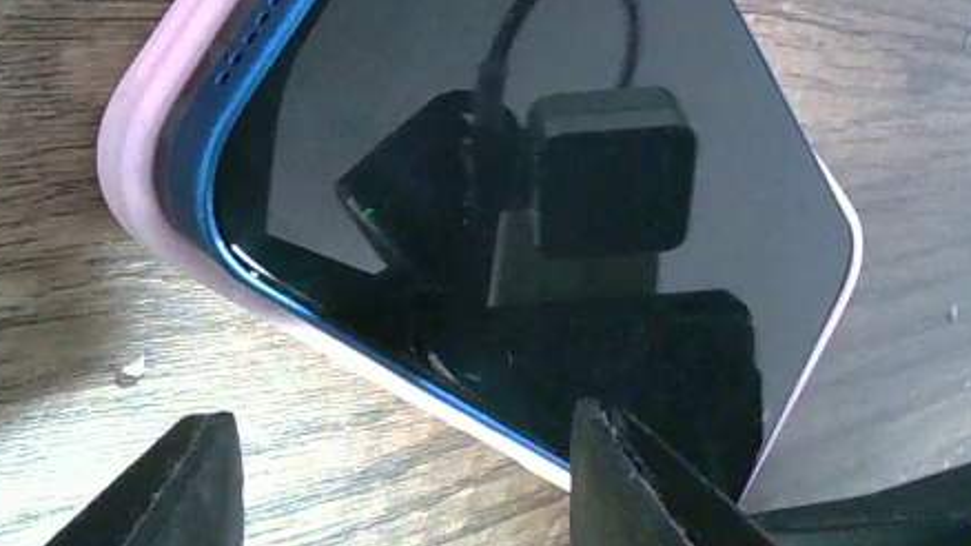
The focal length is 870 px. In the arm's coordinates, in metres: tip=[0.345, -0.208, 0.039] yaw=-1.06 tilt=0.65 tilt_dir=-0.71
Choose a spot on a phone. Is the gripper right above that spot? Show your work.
Phone: pixel (493, 143)
Where the gripper would land: (277, 359)
Error right in the picture ≈ 0.019 m
Error up in the picture ≈ 0.032 m
Picture right, in the arm's axes = (cos(yaw), sin(yaw)) = (cos(-1.06), sin(-1.06)) = (0.489, -0.872)
Picture up, in the arm's axes = (-sin(yaw), cos(yaw)) = (0.872, 0.489)
Move = error right · picture right + error up · picture up = 0.019 · (0.489, -0.872) + 0.032 · (0.872, 0.489) = (0.037, -0.001) m
New position = tip + move = (0.345, -0.208) + (0.037, -0.001) = (0.382, -0.209) m
Distance to move = √(0.037² + (-0.001)²) = 0.037 m
Lined up (within 0.02 m)? 0.037 ≥ 0.02, so no
